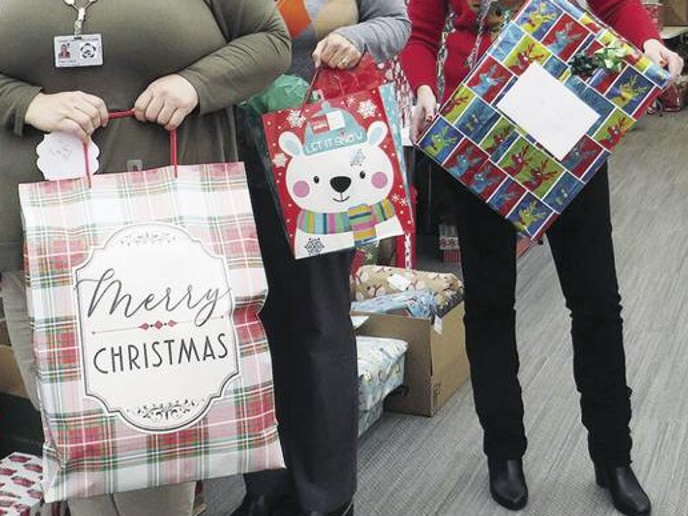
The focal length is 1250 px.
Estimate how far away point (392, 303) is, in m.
3.668
